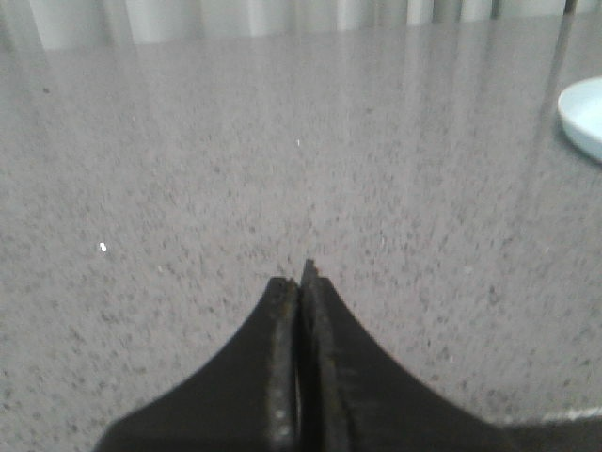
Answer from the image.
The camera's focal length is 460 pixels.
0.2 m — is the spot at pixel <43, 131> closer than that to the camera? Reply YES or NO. NO
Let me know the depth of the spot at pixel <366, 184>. 0.297 m
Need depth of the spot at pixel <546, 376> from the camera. 0.170 m
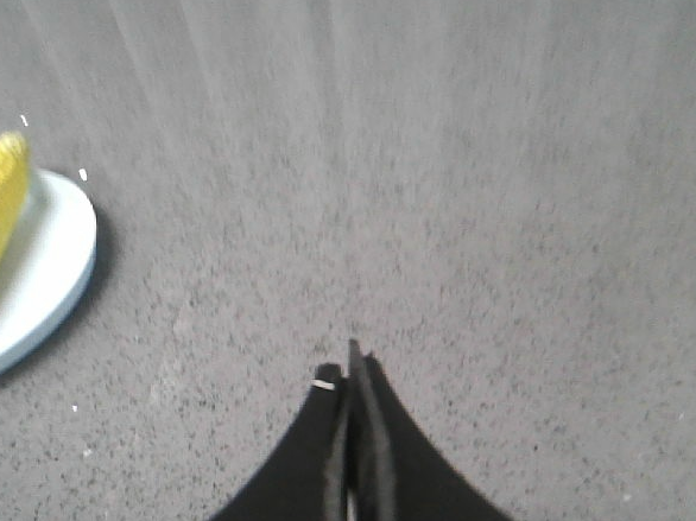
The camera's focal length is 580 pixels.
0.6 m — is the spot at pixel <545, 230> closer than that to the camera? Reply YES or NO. YES
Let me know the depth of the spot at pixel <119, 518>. 0.255 m
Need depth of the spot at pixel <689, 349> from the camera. 0.290 m
